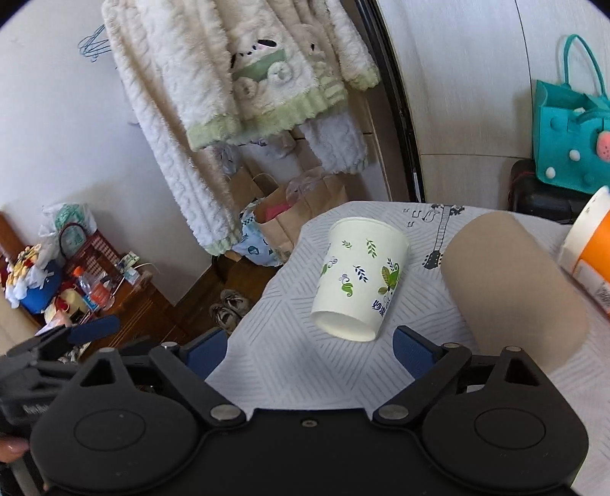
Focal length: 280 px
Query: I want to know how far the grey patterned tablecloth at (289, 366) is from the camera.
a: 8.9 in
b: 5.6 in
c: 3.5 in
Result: a
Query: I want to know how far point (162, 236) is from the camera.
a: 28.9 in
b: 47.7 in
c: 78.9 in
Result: b
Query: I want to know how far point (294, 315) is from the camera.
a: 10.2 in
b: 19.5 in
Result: a
